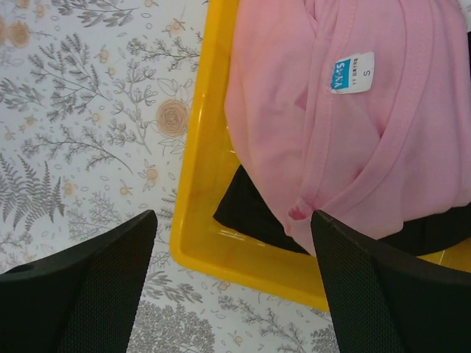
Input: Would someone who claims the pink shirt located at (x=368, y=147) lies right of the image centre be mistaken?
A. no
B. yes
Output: A
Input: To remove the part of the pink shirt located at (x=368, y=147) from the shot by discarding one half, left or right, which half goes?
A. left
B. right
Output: B
